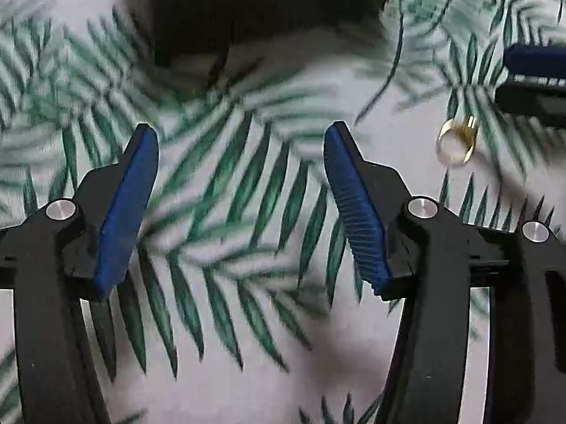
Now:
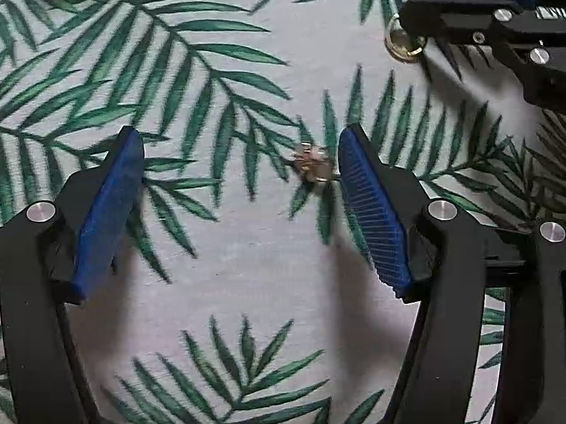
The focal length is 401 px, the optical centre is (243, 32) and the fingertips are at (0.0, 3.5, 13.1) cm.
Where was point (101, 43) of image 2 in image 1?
[216, 153]
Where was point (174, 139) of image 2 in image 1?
[292, 252]
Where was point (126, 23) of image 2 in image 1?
[240, 133]
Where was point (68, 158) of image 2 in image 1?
[194, 273]
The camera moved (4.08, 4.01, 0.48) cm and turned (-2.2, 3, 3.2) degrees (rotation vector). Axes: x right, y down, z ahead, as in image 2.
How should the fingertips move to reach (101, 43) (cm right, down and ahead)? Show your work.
Same point in image 1: (216, 153)
Lens distortion: small
With the camera's turn undone = (216, 153) rotated by (2.2, -3, -3.2) degrees = (202, 139)
Shift in x = 202 - 101 = 101 px
Pixels from centre = 202 - 243 = -41 px
Depth = (focal length × move right - pixels from centre × move ahead) / shift = (401 × 4.08 - (-41) × 0.48) / 101 = (1636.08 - (-19.68)) / 101 = 1655.76 / 101 = 16.4 cm
Right of the camera ≈ -6.1 cm
Down from the camera ≈ 0.5 cm
From the fingertips = (right, down, depth) - fingertips = (-6.1, 0.5, 16.4) - (0.0, 3.5, 13.1) = (-6.1, -3.0, 3.3) cm
Between the fingers? no
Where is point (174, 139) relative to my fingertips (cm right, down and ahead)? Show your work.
Same point in image 1: (292, 252)
Lens distortion: too large to triangulate
Estimated depth ≈ 13.7 cm
Right of the camera ≈ -2.4 cm
Down from the camera ≈ 3.8 cm
From the fingertips = (right, down, depth) - fingertips = (-2.4, 3.8, 13.7) - (0.0, 3.5, 13.1) = (-2.4, 0.3, 0.6) cm
Between the fingers? maybe
